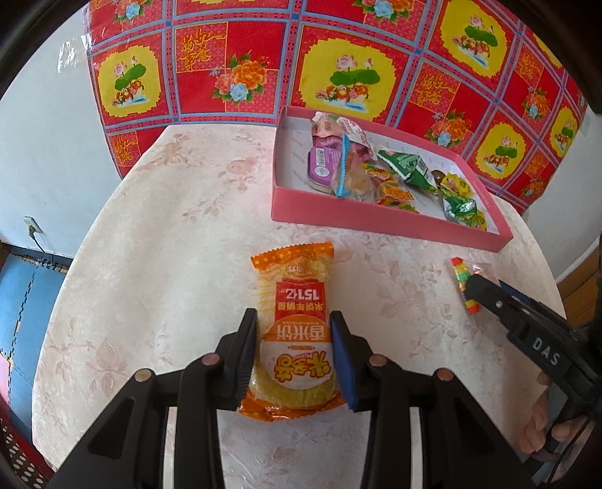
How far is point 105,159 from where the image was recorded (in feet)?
0.948

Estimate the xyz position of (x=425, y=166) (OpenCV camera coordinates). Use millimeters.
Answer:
(145, -97, 204)

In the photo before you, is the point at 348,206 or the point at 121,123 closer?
the point at 348,206

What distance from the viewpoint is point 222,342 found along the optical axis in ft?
0.296

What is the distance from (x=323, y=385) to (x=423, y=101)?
13.04 inches

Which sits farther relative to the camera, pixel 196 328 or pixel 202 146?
pixel 202 146

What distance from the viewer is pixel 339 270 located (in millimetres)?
156

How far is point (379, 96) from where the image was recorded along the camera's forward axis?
0.729 feet

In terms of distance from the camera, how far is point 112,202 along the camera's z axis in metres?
0.157

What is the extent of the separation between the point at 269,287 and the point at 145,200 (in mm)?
138

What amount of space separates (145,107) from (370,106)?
306mm

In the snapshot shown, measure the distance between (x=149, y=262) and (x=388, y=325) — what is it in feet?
0.545

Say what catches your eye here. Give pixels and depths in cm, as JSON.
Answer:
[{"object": "table", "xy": [158, 233], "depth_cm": 15.0}, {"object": "orange rice cracker packet", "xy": [294, 331], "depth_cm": 10.3}]

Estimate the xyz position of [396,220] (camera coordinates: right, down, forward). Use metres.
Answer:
(0.082, -0.027, 0.165)

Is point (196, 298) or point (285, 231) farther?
point (285, 231)

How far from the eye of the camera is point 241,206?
0.177m

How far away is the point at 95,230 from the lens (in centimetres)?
13.9

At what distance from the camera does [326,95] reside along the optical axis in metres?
0.231
